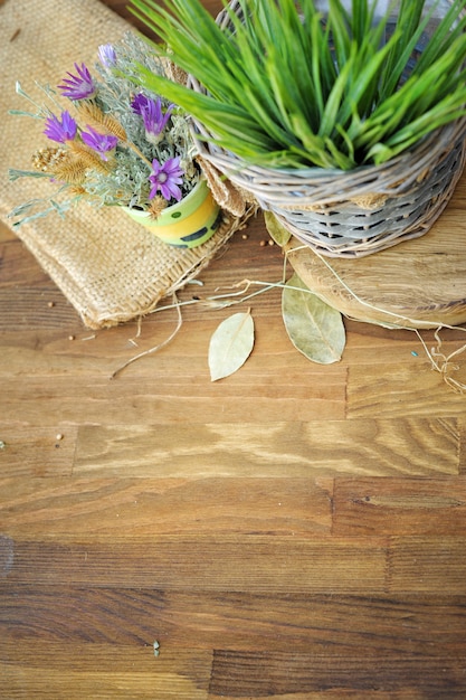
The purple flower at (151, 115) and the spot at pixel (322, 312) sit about 22.0 centimetres from each other.
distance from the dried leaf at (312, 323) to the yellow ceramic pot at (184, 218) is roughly 14.2 centimetres
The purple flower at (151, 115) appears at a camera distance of 96.4 centimetres.
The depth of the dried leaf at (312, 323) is 102.9 centimetres.
